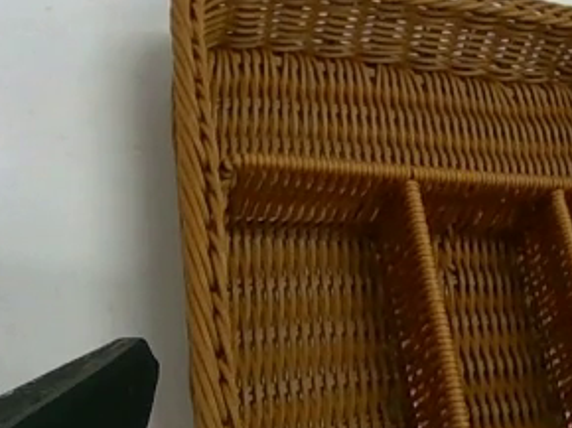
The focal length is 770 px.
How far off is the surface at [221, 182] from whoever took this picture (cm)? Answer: 34.5
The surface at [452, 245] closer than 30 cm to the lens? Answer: No.
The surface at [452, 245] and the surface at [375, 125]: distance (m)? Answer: 0.082
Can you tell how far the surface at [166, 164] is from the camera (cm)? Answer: 40.4
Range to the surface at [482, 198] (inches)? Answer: 15.1
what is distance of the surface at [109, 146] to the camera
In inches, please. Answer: 15.8
